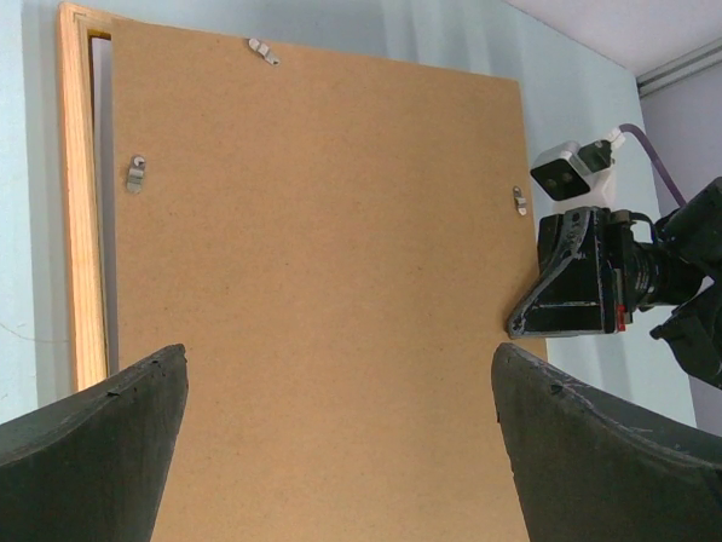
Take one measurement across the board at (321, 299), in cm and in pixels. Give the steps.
Physical size ~ 28.7 cm
Edge pixels: (116, 299), (517, 299)
Apparent size = 517 - 116 = 401 px
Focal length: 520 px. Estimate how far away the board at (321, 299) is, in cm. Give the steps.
Distance = focal length * physical size / apparent size = 520 * 28.7 / 401 = 37.2 cm
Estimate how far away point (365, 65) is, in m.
0.386
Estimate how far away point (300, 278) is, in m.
0.344
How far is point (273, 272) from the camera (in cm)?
33.7
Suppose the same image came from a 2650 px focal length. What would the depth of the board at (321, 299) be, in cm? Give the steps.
Distance = focal length * physical size / apparent size = 2650 * 28.7 / 401 = 189.7 cm
